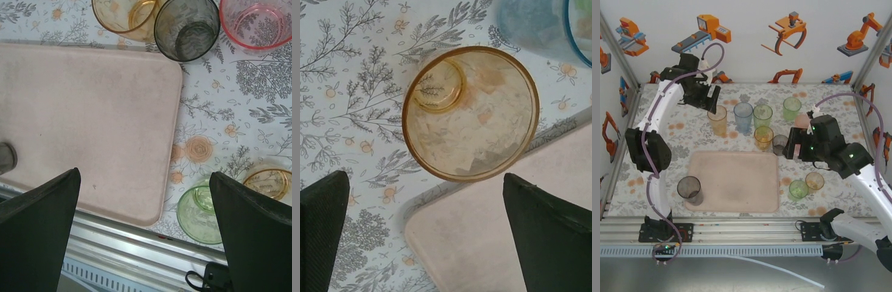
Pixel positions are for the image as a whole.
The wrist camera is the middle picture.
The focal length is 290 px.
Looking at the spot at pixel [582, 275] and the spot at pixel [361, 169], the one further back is the spot at pixel [361, 169].
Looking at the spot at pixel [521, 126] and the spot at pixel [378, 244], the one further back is the spot at pixel [378, 244].
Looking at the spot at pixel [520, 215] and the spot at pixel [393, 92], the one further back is the spot at pixel [393, 92].
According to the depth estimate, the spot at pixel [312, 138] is 11.5 inches from the camera.
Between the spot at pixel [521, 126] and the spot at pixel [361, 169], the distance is 7.7 inches.
